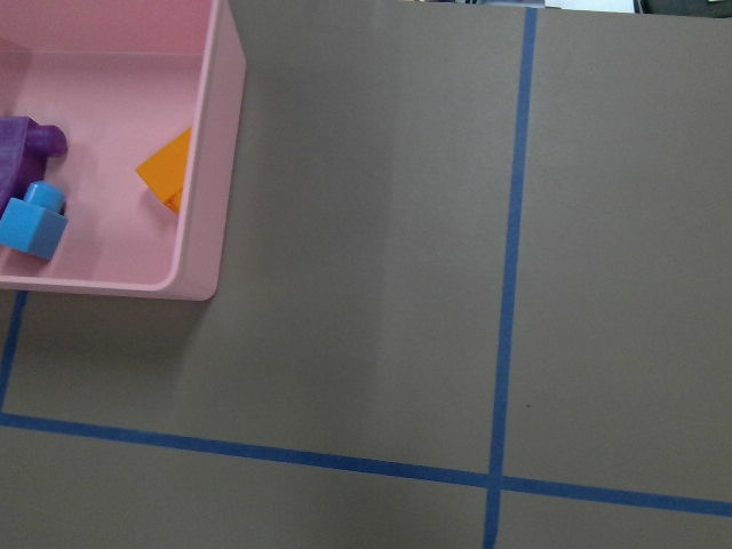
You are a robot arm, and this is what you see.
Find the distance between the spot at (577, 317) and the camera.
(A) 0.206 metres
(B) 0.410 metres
(B)
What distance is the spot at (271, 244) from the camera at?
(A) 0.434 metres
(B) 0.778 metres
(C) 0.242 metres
(A)
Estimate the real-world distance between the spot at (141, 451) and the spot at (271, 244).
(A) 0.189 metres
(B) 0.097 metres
(A)
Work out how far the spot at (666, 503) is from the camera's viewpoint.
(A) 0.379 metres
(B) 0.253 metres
(A)
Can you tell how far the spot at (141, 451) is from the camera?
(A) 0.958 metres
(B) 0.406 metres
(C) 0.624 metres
(B)
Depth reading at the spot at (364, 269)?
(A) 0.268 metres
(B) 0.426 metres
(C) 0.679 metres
(B)
